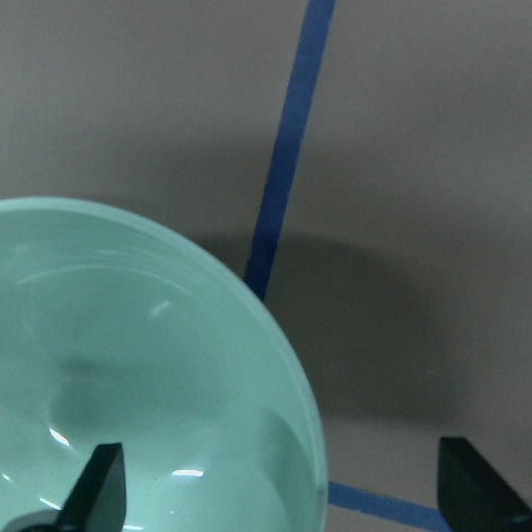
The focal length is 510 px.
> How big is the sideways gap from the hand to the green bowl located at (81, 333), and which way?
0.072 meters left
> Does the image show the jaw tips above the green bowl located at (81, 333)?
no
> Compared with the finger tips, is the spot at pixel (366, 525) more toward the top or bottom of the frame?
bottom
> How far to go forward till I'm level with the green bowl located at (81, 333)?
0.039 meters
